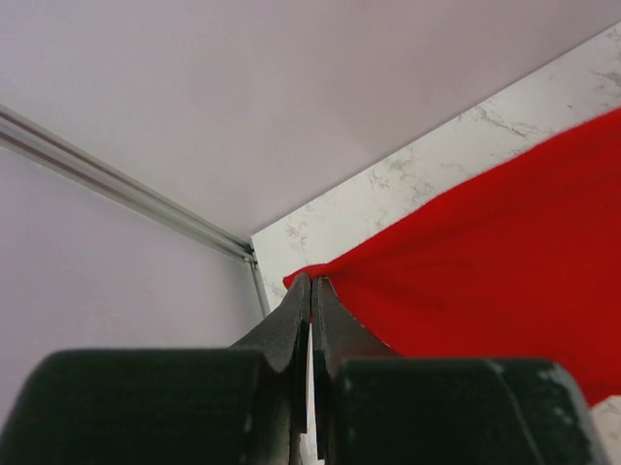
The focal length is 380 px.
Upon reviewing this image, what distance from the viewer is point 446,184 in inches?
24.51

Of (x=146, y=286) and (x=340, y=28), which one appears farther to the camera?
(x=146, y=286)

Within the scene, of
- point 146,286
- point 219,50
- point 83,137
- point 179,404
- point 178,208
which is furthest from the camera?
point 178,208

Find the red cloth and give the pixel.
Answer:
(485,270)

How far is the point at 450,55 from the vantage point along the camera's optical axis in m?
0.549

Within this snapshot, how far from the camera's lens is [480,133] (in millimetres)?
627

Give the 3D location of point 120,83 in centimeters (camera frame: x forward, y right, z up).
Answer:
(42.9, -22.2, 17.1)

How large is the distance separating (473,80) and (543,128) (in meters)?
0.132

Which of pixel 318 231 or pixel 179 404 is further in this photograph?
pixel 318 231

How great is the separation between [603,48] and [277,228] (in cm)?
61.2

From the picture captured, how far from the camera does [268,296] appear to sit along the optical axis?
2.294ft

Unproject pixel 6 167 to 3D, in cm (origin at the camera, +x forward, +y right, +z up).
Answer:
(40.6, -33.4, 7.2)

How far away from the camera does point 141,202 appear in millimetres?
560

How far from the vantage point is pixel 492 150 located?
608 mm

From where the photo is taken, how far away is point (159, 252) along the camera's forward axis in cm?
56.6

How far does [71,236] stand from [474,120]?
621 millimetres

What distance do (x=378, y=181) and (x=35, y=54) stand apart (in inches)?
19.87

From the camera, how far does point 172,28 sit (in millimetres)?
398
